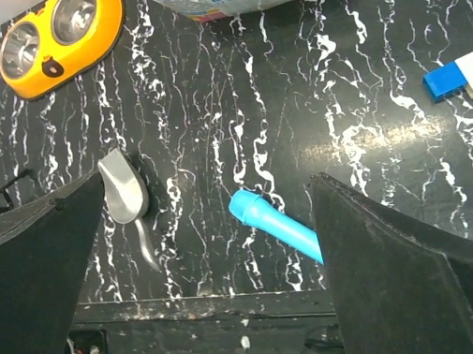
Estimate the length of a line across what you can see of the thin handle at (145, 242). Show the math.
Actual span ≈ 9.2 cm
Edge pixels: (138, 218), (153, 269)
Span in the image = √((153 - 138)² + (269 - 218)²) = 53 px
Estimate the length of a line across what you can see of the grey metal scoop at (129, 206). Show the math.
Actual span ≈ 21.6 cm
Edge pixels: (111, 151), (149, 264)
Span in the image = √((149 - 111)² + (264 - 151)²) = 119 px
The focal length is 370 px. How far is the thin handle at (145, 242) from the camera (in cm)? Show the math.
Distance from the camera = focal length · actual span / span in the image = 370 · 9.2 / 53 = 64.2 cm
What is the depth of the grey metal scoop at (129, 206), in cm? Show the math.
Distance from the camera = focal length · actual span / span in the image = 370 · 21.6 / 119 = 67.2 cm
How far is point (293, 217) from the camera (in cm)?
54.7
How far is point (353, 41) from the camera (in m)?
0.542
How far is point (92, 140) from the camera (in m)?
0.757
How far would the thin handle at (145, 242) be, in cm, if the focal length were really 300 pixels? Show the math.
Distance from the camera = focal length · actual span / span in the image = 300 · 9.2 / 53 = 52.1 cm
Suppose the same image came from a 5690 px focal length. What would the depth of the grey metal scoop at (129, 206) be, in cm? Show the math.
Distance from the camera = focal length · actual span / span in the image = 5690 · 21.6 / 119 = 1032.8 cm
